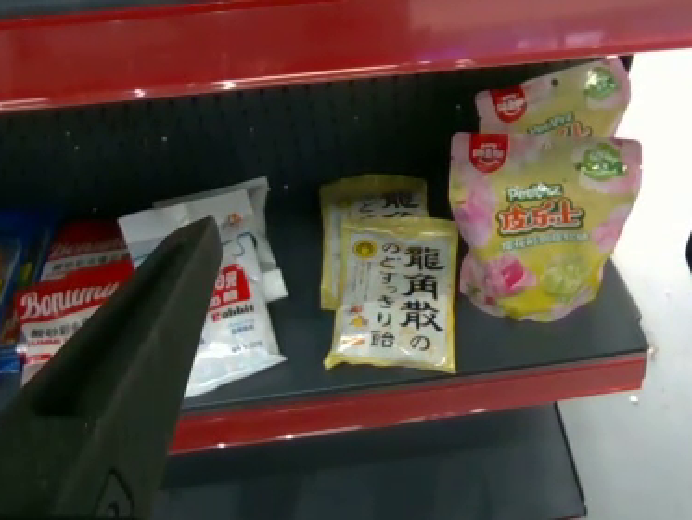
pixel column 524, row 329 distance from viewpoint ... 25.1 inches.
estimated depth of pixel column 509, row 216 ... 22.2 inches.
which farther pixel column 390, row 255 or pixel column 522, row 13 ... Pixel column 390, row 255.
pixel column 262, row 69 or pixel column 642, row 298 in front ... Pixel column 262, row 69.
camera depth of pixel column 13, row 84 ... 11.7 inches.
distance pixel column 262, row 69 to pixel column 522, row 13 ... 5.0 inches.
